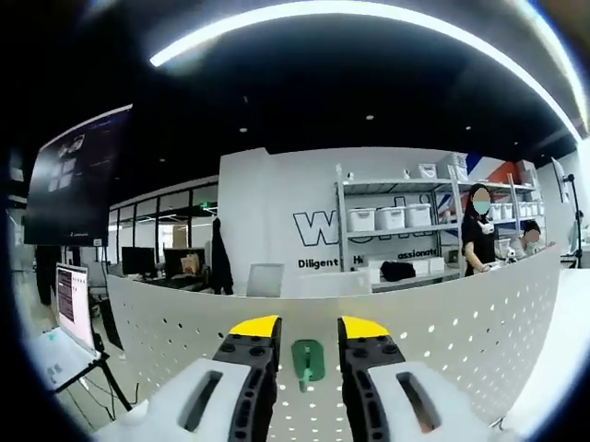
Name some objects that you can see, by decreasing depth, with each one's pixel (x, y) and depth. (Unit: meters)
- black computer monitor: [173, 257], 2.621 m
- black hanging coat: [221, 278], 2.326 m
- grey metal shelving unit: [345, 189], 2.247 m
- white storage bin: [429, 171], 2.118 m
- white storage bin: [386, 218], 2.049 m
- white storage bin: [417, 215], 1.997 m
- white storage bin: [359, 220], 1.984 m
- white storage bin: [437, 264], 1.851 m
- black bag: [392, 272], 1.850 m
- white storage bin: [421, 267], 1.844 m

